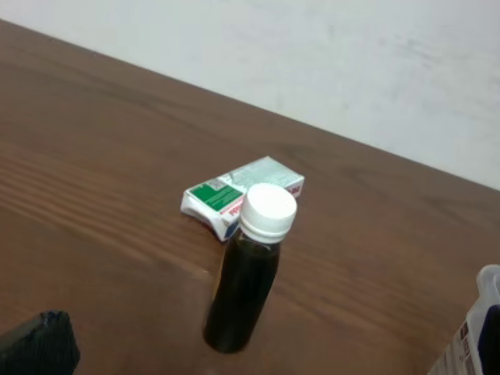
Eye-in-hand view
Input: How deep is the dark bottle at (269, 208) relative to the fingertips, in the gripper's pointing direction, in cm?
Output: 13.0 cm
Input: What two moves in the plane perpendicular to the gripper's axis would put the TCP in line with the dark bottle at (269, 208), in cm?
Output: right 0.1 cm, down 4.4 cm
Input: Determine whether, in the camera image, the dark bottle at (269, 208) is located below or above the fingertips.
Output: above
